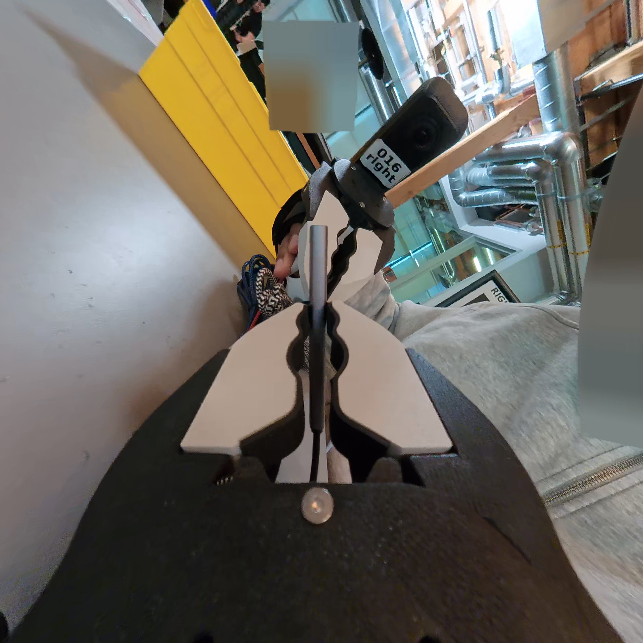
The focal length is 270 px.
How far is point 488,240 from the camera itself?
350.3cm

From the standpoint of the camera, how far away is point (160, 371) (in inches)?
5.25

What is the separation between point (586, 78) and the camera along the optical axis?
2138 mm

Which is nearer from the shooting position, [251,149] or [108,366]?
[108,366]

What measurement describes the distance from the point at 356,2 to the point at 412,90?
158.6 cm

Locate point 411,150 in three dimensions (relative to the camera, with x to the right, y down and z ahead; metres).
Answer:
(0.072, -0.136, 0.215)

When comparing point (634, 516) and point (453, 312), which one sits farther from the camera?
point (453, 312)

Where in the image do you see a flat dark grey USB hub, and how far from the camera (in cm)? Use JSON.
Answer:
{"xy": [317, 278], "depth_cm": 12.5}

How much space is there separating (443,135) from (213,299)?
8.20 inches

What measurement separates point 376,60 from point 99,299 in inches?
140.17

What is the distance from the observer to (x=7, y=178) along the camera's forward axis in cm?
11.5

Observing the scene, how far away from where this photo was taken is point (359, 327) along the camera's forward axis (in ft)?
0.342

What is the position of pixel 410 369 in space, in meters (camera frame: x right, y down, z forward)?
(0.028, 0.015, 0.085)

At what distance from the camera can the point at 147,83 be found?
30.8cm

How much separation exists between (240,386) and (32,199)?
0.135 m

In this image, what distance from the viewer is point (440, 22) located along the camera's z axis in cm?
329.3

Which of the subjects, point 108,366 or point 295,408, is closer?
point 295,408

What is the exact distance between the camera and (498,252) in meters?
3.436

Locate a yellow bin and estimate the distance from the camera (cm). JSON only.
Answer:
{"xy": [222, 115], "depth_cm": 32.0}
